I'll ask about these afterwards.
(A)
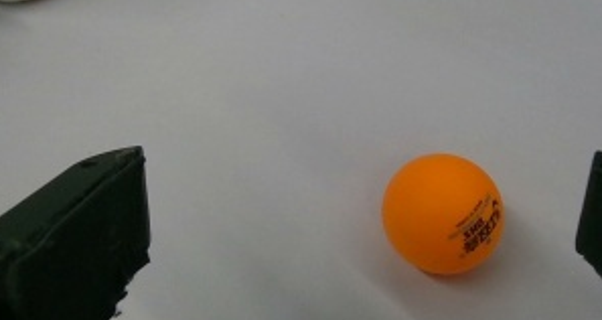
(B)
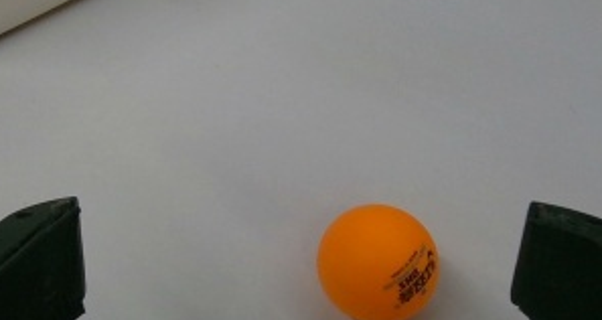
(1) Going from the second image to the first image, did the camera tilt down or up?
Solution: down
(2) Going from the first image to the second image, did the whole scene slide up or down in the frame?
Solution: down
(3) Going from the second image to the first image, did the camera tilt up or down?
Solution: down
